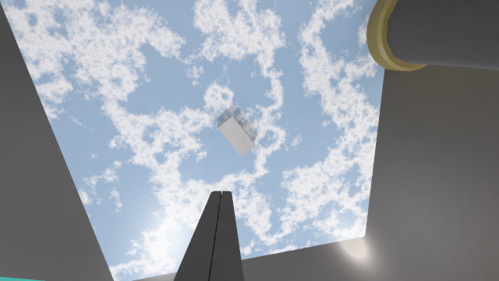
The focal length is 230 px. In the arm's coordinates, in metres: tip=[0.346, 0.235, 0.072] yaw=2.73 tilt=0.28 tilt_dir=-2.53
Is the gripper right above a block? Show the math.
Block: at (236, 135)
Where the gripper would land: (217, 131)
Error right in the image ~ 0.020 m
Error up in the image ~ -0.001 m
Image right, in the arm's axes = (cos(yaw), sin(yaw)) = (cos(2.73), sin(2.73)) = (-0.916, 0.400)
Image up, in the arm's axes = (-sin(yaw), cos(yaw)) = (-0.400, -0.916)
Move = error right * image right + error up * image up = 0.020 * (-0.916, 0.400) + (-0.001) * (-0.400, -0.916) = (-0.018, 0.009) m
Goal = tip + move = (0.346, 0.235) + (-0.018, 0.009) = (0.328, 0.244) m
Length of the move = sqrt((-0.018)**2 + 0.009**2) = 0.02012 m
Lined up (within 0.02 m)? 0.02012 >= 0.02, so no
